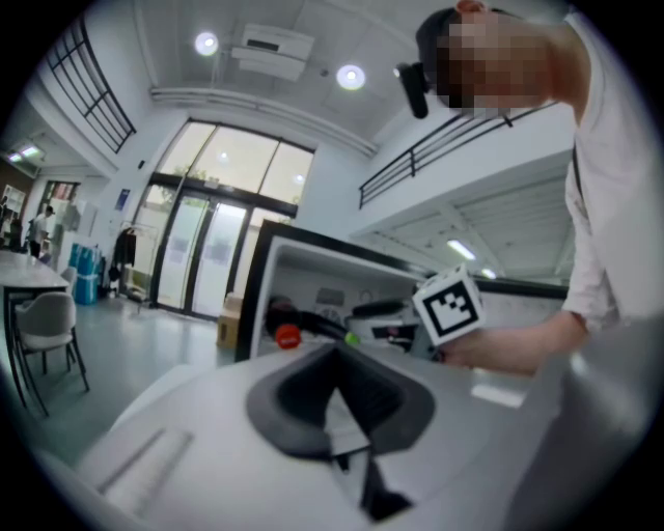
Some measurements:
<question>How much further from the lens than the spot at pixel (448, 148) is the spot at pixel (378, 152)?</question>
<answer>Approximately 185 cm.</answer>
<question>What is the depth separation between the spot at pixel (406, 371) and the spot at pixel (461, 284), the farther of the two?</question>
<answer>Approximately 8 cm.</answer>
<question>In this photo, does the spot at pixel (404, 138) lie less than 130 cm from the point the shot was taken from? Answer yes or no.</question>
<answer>No.</answer>
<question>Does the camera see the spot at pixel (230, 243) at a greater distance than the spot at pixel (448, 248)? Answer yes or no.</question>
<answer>No.</answer>
